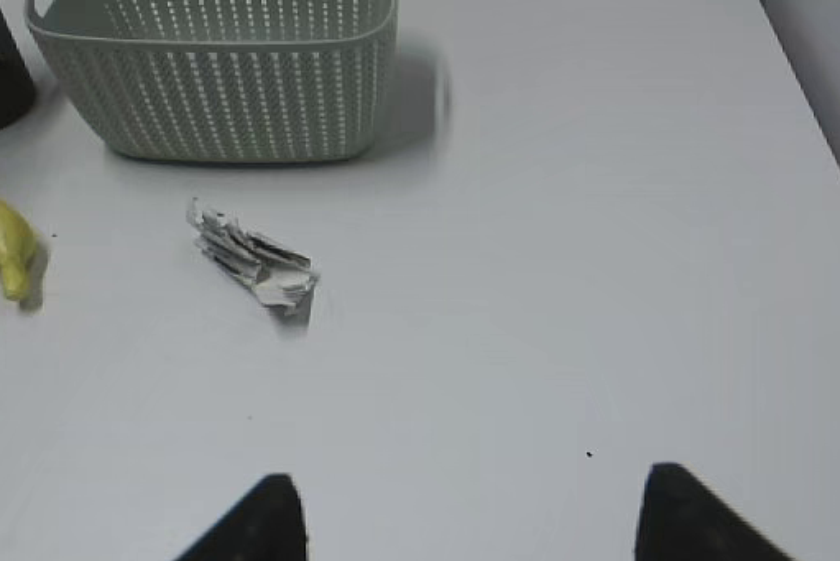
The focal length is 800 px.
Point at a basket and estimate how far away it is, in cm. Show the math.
Position in the image: (219, 84)
Endpoints: (60, 82), (387, 82)
Apparent size = 387 - 60 = 327 px
True size ~ 18.2 cm
Distance = focal length * true size / apparent size = 800 * 18.2 / 327 = 44.5 cm
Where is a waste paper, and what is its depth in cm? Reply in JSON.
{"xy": [253, 265], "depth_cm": 43.8}
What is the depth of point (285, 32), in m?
0.573
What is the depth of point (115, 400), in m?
0.393
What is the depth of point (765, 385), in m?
0.406
